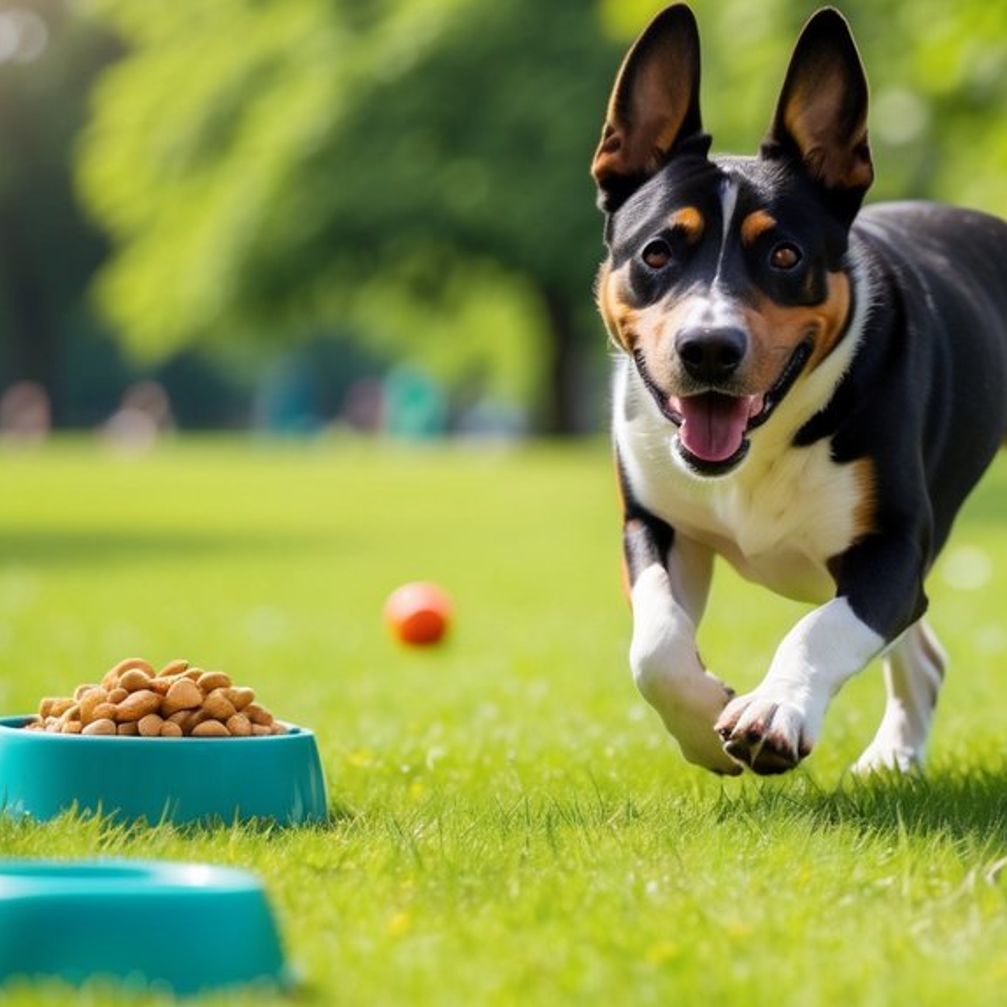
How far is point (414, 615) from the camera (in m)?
9.102
